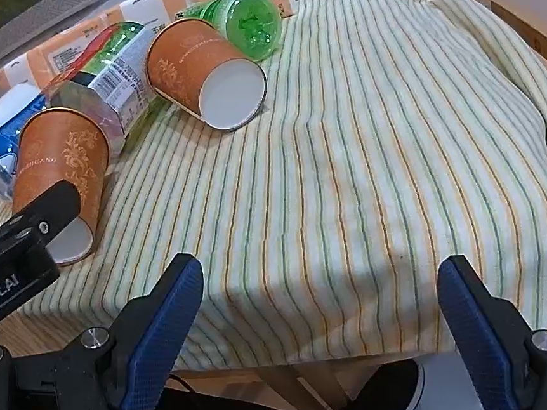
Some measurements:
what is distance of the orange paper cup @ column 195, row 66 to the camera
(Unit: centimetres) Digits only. 24.8
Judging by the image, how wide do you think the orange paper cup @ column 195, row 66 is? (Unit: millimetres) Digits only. 55
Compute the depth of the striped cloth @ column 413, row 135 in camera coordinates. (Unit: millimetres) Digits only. 211
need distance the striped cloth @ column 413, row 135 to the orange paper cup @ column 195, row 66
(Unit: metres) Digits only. 0.147
